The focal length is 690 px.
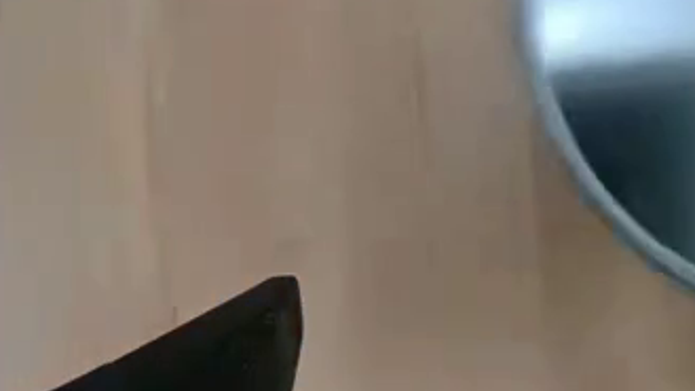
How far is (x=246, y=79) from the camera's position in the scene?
17.2cm

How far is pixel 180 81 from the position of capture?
17.8 cm

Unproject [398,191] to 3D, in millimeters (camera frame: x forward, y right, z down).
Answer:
(161, 12, -1)

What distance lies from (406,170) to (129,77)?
74 millimetres

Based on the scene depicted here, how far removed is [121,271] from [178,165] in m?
0.031

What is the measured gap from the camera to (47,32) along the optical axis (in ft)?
0.622

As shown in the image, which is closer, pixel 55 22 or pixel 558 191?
pixel 558 191

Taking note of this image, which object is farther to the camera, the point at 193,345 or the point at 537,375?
the point at 537,375

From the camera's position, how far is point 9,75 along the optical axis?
0.193m

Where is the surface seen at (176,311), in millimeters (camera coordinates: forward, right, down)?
(179, -41, 29)

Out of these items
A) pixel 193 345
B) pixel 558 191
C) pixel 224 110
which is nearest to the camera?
pixel 193 345

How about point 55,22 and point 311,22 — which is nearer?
point 311,22

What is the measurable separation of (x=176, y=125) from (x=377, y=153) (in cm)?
5.1

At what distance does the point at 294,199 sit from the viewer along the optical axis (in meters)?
0.169

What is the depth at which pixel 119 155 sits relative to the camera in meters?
0.184

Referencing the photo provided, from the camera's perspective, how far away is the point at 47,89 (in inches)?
7.48

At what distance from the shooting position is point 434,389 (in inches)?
6.27

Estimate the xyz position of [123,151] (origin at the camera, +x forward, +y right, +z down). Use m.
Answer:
(0.183, -0.054, -0.011)

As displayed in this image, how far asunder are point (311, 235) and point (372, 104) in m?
0.034

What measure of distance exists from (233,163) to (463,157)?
56mm

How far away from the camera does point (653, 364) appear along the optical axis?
143 millimetres

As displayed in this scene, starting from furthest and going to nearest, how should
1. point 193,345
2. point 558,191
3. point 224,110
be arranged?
point 224,110
point 558,191
point 193,345
